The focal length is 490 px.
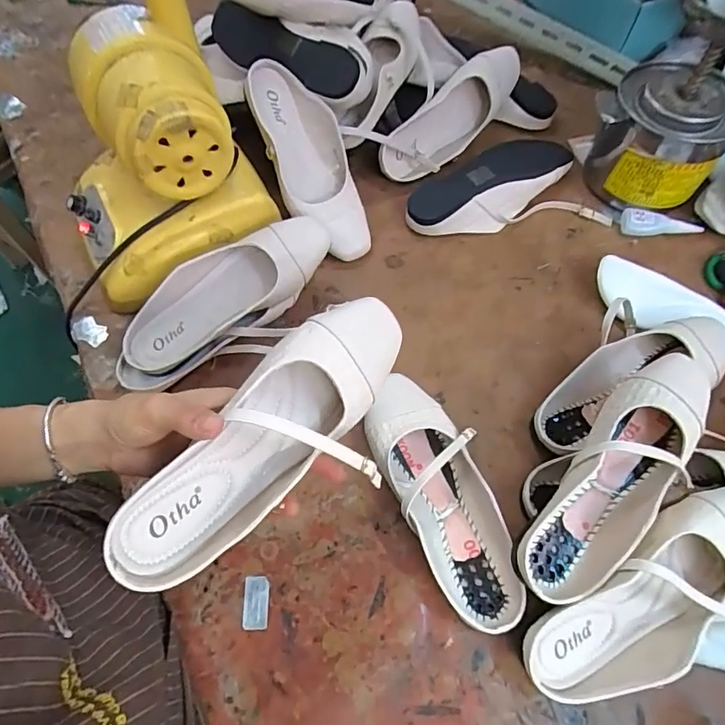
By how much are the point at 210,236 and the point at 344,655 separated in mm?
418

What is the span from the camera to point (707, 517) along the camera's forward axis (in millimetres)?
370

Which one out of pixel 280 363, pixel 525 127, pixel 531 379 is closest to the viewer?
pixel 280 363

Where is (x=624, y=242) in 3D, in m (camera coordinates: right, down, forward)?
(0.311, -0.143, 0.578)

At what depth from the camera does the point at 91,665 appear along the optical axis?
0.914ft

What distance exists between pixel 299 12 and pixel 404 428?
495 mm

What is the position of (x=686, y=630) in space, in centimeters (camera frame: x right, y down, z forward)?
(24.8, 20.6, 37.3)

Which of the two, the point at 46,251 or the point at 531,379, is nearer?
the point at 531,379

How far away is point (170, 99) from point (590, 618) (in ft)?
1.82

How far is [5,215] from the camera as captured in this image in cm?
111.2

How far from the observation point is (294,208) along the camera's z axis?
1.799 ft

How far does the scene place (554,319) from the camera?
1.766ft

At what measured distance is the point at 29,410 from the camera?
1.083 ft

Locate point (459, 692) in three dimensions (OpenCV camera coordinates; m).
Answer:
(0.076, 0.258, 0.381)

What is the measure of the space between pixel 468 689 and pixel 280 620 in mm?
160

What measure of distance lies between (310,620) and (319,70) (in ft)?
1.83

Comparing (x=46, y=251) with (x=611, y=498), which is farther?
(x=46, y=251)

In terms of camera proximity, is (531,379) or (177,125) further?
(531,379)

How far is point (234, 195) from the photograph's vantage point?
533 mm

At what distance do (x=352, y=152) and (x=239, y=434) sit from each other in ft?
1.37

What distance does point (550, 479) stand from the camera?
44.1 cm

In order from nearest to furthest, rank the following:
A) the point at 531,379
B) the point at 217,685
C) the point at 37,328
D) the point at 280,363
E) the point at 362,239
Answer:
the point at 280,363, the point at 217,685, the point at 531,379, the point at 362,239, the point at 37,328

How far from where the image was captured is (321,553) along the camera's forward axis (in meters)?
0.43
